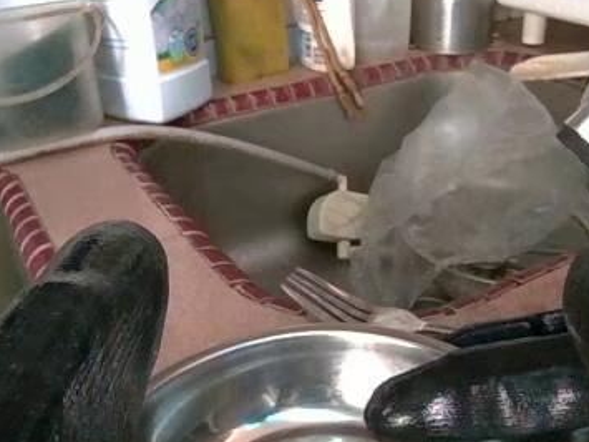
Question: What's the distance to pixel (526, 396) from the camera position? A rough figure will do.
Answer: Depth: 18 centimeters.

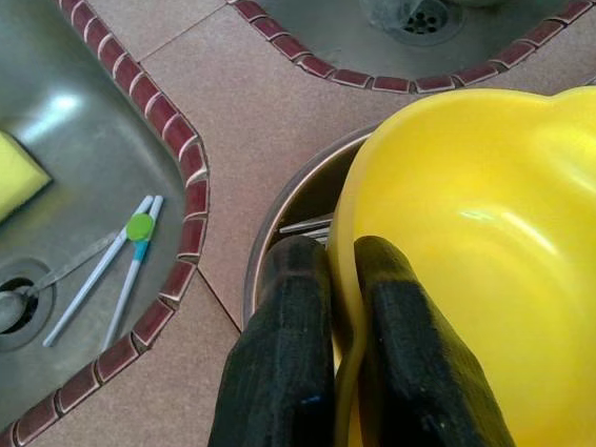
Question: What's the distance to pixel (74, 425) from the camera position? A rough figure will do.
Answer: Depth: 17 centimeters.

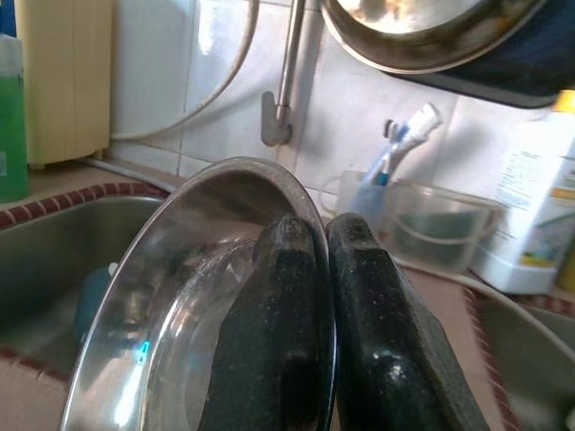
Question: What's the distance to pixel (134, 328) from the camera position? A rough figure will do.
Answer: Depth: 19 centimeters.

